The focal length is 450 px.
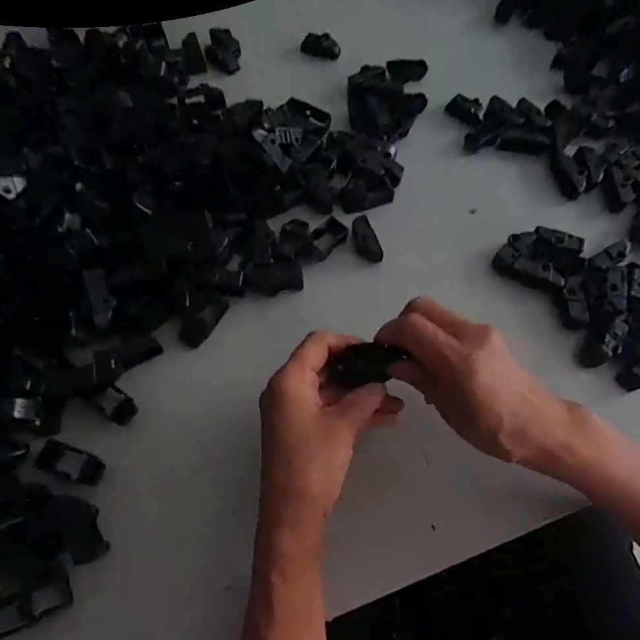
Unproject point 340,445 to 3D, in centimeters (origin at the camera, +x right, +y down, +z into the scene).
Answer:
(1.2, 7.5, 27.1)

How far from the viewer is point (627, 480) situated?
0.860 feet

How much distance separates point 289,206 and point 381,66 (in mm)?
215

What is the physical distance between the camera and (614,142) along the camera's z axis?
1.492 ft

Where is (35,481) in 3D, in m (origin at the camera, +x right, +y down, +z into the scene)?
(-0.203, 0.115, 0.323)

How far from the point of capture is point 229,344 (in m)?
0.361

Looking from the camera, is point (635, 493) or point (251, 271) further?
point (251, 271)

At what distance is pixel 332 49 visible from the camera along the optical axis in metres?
0.526

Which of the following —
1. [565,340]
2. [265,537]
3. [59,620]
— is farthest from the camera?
[565,340]

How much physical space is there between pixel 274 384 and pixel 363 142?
0.940ft

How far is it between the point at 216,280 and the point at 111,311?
8.6cm

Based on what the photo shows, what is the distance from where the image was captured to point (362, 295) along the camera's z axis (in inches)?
15.40

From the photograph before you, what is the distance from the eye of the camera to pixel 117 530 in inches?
12.52

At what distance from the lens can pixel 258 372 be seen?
348mm

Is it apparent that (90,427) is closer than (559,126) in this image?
Yes

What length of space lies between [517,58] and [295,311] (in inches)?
16.38

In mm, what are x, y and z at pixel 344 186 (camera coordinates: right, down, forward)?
(24, -128, 435)

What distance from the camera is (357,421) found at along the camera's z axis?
28.7cm

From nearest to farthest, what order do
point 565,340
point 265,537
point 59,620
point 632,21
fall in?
1. point 265,537
2. point 59,620
3. point 565,340
4. point 632,21

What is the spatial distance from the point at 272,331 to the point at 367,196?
16.6 centimetres

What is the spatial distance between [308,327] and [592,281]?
0.804 ft

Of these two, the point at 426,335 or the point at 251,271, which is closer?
the point at 426,335

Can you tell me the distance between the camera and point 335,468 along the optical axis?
26.4cm
